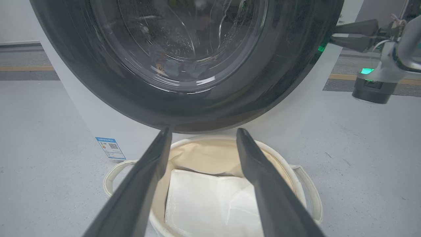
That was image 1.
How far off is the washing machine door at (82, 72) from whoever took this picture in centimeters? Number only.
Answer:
31.5
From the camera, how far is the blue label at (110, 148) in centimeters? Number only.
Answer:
52.8
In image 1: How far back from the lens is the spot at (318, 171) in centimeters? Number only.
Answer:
57.2
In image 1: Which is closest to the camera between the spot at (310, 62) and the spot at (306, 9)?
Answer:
spot at (306, 9)
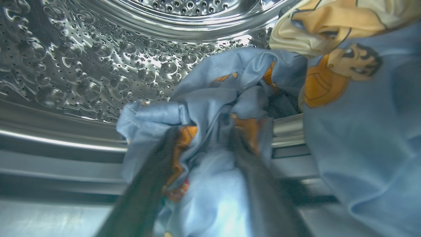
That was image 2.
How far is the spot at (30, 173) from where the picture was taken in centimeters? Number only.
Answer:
9.5
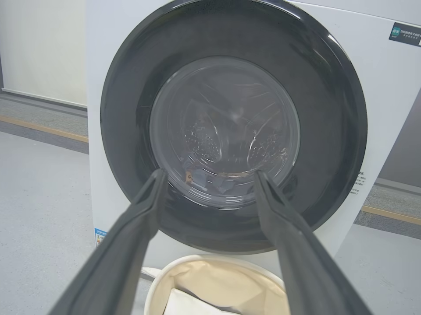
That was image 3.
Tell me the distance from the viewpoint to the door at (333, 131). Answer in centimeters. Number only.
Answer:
33.9
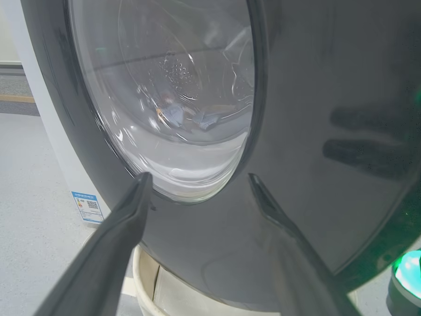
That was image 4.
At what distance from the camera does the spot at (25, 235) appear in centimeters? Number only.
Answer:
62.1
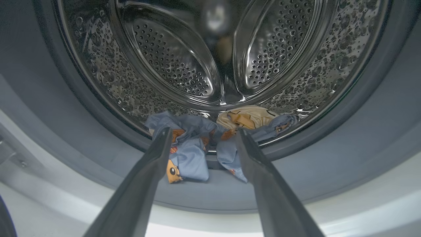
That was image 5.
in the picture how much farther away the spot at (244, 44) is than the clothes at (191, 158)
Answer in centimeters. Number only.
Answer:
19.4
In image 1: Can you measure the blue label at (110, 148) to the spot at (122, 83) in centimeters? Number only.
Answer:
29.5
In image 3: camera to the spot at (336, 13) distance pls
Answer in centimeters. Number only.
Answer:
31.0
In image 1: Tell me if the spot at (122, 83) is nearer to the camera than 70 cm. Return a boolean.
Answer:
true
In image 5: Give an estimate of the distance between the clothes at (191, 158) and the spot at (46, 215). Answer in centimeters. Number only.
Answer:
19.6
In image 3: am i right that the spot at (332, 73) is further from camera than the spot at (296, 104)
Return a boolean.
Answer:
false
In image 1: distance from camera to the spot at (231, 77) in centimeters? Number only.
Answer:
33.1
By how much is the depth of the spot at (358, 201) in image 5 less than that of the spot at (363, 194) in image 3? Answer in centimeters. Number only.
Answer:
24.2
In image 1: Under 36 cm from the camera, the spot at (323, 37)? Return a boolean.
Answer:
true
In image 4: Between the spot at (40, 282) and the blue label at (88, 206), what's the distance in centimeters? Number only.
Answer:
19.9
